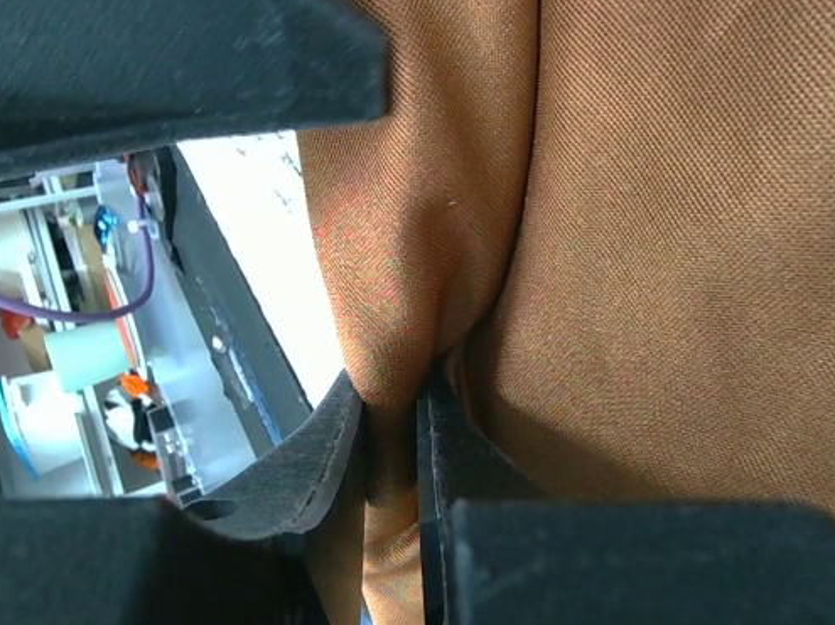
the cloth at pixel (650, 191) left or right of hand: Right
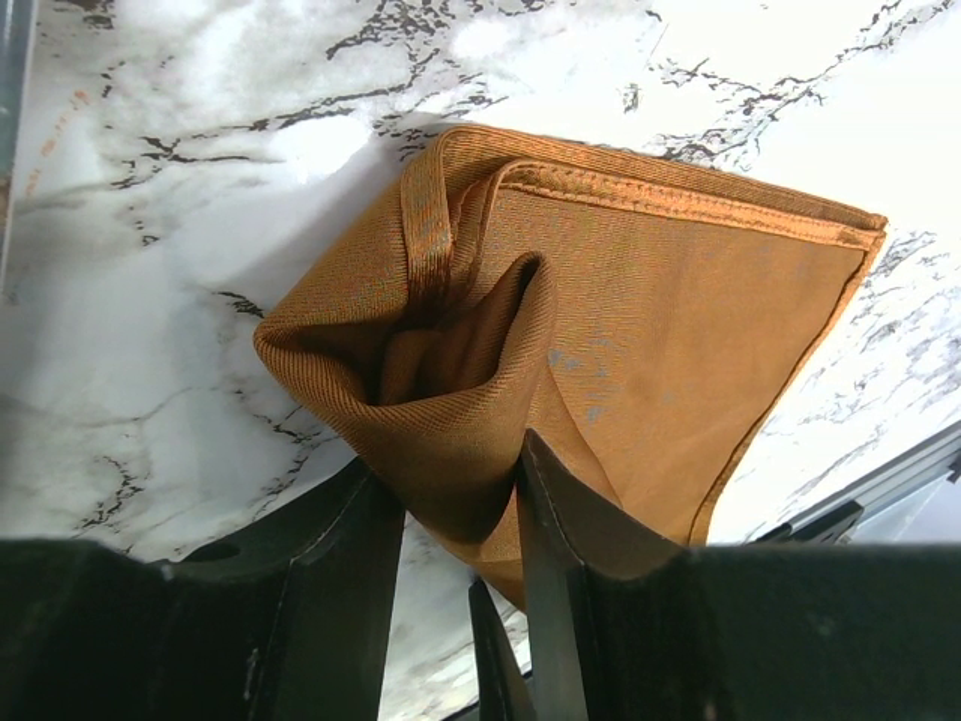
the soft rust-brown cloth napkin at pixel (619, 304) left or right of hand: Right
